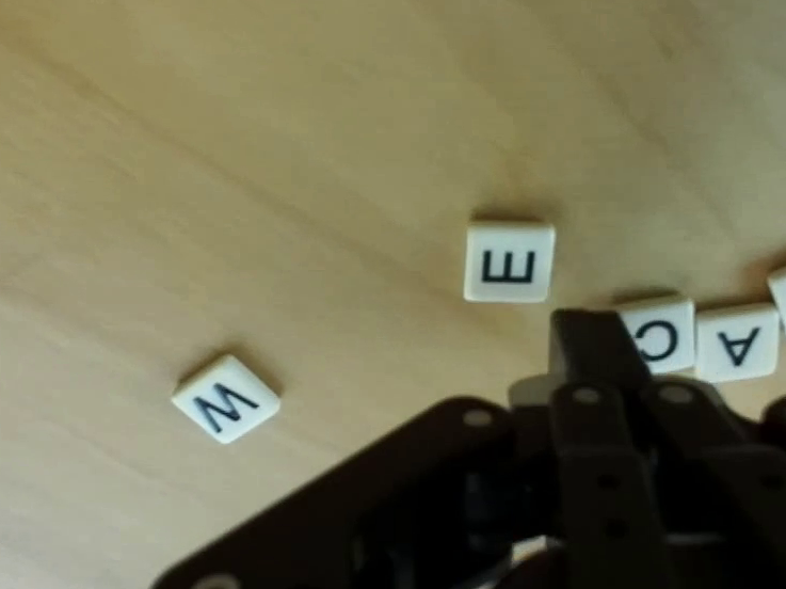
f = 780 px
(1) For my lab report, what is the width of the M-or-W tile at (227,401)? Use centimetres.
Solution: Approximately 1.9 cm
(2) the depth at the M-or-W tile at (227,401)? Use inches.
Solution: Approximately 7.2 in
